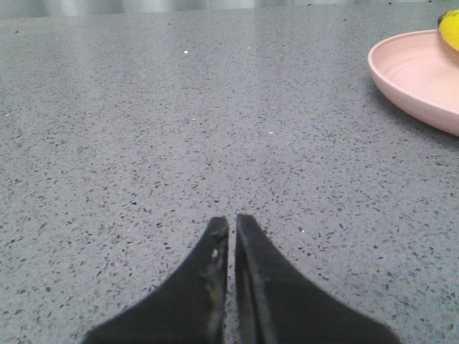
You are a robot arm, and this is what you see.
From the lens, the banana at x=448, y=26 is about 32.9 cm away.
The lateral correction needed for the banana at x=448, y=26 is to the right.
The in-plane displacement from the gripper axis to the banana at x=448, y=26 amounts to 20.5 cm to the right and 7.0 cm up.
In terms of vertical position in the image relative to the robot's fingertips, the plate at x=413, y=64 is further up.
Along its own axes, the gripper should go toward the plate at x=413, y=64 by 17.8 cm to the right and 3.6 cm up.
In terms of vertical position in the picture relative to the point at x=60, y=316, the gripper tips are further up.
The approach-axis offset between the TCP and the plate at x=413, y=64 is 24.8 cm.
